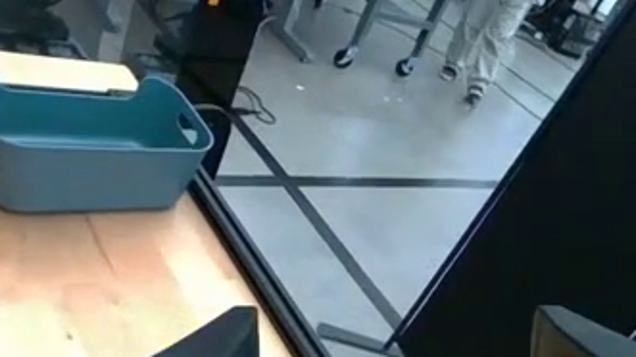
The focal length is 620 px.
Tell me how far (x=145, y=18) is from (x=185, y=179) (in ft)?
6.97

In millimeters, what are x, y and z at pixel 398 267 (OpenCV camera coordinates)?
(297, 332, 2280)

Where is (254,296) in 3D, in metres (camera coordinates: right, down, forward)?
(-0.058, 0.108, 0.559)

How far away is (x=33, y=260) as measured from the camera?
49.2 cm

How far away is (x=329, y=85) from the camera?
357.2 centimetres

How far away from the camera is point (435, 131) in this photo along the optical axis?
3.58 meters

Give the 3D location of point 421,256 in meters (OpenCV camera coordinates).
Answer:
(0.403, 0.305, 2.406)

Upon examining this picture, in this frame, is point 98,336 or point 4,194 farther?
point 4,194

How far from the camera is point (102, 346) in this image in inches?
17.63

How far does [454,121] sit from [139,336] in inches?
139.56

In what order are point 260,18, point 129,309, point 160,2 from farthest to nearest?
1. point 260,18
2. point 160,2
3. point 129,309

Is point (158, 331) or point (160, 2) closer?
point (158, 331)

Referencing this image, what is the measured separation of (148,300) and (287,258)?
156.8 cm

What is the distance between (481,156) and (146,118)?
3.06 m

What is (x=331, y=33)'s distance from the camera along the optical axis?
4.34 meters

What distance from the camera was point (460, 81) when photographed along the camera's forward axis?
413.0cm

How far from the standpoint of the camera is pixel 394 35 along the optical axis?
487.9 centimetres

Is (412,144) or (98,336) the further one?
(412,144)

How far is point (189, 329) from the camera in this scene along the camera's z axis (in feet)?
1.62

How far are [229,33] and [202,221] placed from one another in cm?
214.9

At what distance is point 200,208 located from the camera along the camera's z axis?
0.64m

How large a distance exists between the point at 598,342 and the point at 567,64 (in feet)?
17.80

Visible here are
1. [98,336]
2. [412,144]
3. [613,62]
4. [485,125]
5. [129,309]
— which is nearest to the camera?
[98,336]
